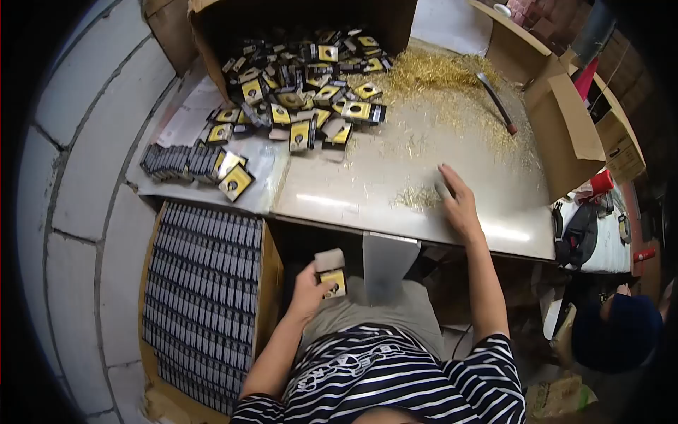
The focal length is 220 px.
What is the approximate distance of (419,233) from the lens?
41.4cm

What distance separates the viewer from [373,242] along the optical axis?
1.423ft

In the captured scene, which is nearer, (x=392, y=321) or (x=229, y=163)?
(x=229, y=163)

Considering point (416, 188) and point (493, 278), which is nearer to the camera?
point (493, 278)

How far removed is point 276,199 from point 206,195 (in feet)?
0.624

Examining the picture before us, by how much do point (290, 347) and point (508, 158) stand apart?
695mm

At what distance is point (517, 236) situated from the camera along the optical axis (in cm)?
40.8

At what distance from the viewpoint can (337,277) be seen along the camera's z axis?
0.421m

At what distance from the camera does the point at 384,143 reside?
18.57 inches

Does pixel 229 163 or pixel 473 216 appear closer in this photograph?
pixel 473 216

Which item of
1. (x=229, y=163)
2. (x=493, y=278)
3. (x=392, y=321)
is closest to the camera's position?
(x=493, y=278)

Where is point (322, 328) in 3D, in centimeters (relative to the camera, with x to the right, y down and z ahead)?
(-6.8, 27.2, 48.5)

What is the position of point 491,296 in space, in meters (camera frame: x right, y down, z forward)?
(0.253, 0.140, 0.308)

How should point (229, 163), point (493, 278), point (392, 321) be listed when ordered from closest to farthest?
point (493, 278)
point (229, 163)
point (392, 321)

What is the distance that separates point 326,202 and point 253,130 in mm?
272

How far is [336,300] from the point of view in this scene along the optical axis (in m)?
0.554

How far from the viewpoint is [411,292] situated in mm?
546

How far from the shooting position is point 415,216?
424mm

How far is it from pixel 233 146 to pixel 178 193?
195 millimetres

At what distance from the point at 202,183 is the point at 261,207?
0.621 feet

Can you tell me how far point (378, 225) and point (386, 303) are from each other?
9.80 inches

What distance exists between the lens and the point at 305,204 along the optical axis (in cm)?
43.4

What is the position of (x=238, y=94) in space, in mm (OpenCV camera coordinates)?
(-313, -349, 478)
